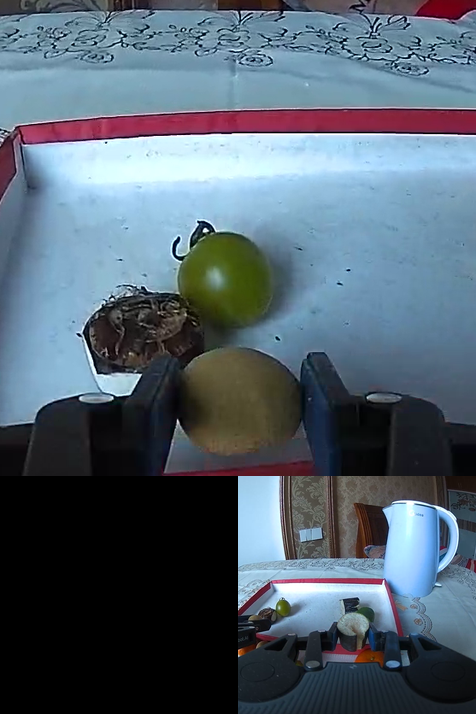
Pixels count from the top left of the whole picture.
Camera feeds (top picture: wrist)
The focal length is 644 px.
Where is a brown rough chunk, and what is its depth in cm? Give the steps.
Position in the image: (145, 330)
Edge pixels: (84, 339), (197, 317)
Apparent size = sqrt((197 - 84)^2 + (339 - 317)^2) = 115 px
Real size: about 3.8 cm
Depth = focal length * real size / apparent size = 644 * 3.8 / 115 = 21.3 cm
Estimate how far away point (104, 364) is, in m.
0.194
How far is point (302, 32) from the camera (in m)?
0.533
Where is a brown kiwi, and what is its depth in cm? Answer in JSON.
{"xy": [239, 399], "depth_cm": 13.6}
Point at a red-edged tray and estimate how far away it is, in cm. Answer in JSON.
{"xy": [298, 121], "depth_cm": 31.6}
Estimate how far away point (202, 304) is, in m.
0.226
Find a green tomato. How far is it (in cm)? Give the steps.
Position in the image: (225, 280)
Edge pixels: (190, 239), (263, 317)
Apparent size = sqrt((263 - 190)^2 + (317 - 239)^2) = 107 px
Real size: about 3.9 cm
Depth = focal length * real size / apparent size = 644 * 3.9 / 107 = 23.5 cm
